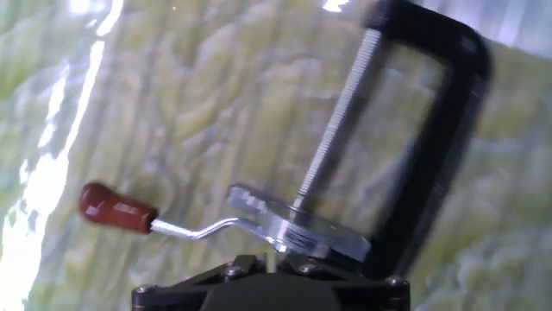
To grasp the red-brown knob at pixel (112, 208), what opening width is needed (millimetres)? Somewhere near 30 mm.
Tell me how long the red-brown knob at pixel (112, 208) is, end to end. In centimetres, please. around 7.3 cm
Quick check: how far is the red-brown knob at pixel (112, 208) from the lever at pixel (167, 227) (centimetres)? About 5.6 cm.
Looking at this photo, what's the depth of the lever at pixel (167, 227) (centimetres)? 39.7 cm or so.
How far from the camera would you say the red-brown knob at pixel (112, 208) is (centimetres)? Estimated at 38.3 cm.
